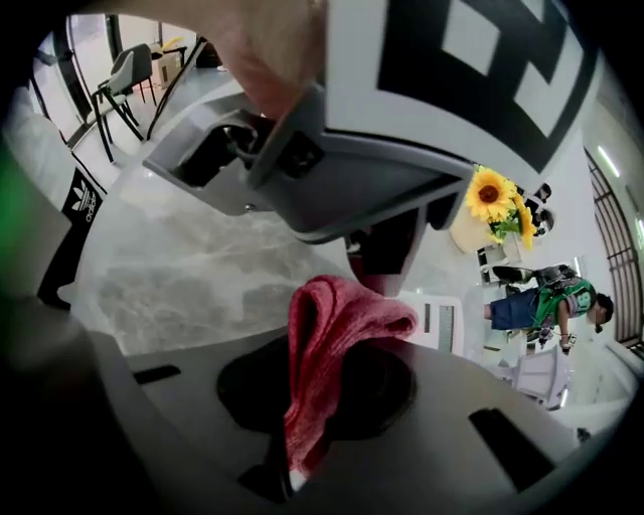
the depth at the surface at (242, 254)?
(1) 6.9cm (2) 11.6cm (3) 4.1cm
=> 2
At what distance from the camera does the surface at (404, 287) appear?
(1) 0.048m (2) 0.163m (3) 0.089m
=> 2
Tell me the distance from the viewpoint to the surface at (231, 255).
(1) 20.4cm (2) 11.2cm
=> 2
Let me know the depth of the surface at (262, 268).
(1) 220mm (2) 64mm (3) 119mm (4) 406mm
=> 3
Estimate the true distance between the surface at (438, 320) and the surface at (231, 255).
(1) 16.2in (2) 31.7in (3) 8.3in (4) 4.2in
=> 3
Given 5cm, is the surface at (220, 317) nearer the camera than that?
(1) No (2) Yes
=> 1
